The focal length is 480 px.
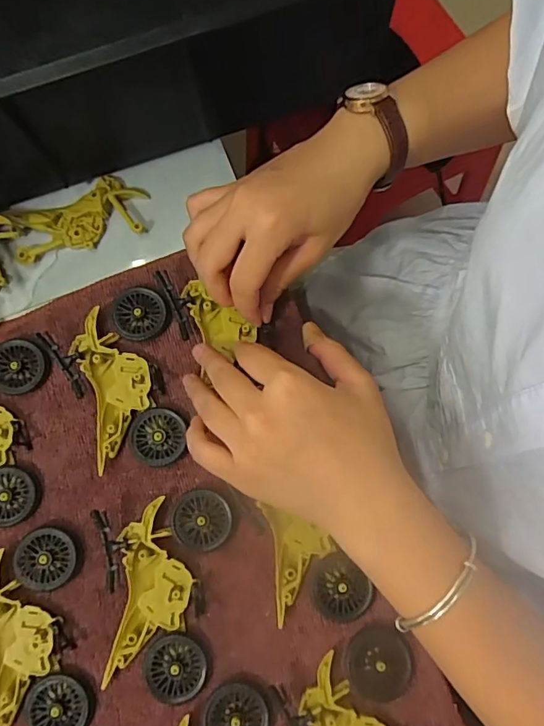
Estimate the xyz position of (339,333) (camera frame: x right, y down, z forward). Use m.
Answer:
(0.058, -0.025, 0.419)

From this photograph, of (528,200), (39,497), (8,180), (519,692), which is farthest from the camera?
(8,180)

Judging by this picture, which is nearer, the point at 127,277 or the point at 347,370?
the point at 347,370

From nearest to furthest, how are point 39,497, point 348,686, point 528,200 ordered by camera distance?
point 528,200, point 348,686, point 39,497

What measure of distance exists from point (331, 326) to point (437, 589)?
246mm

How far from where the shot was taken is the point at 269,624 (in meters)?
0.28

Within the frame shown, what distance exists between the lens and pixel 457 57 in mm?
306

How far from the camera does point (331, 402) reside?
0.24m

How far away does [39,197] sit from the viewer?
0.36m

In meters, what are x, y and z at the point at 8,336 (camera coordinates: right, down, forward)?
(-0.178, -0.017, 0.327)

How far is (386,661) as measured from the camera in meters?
0.27

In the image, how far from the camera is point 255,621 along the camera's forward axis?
0.940 ft

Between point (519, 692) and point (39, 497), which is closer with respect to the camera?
point (519, 692)

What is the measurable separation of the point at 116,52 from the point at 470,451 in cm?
29.9

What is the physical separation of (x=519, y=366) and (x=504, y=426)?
0.116 ft

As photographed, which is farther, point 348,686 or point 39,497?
point 39,497

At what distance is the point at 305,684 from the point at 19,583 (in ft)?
0.59

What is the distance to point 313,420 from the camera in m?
0.24

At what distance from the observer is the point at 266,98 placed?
33.3 cm

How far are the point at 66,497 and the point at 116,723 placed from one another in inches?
5.28

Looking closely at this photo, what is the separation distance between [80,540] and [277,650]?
0.14 metres

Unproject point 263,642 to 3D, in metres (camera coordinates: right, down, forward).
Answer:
(-0.005, 0.166, 0.283)

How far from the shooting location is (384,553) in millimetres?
231
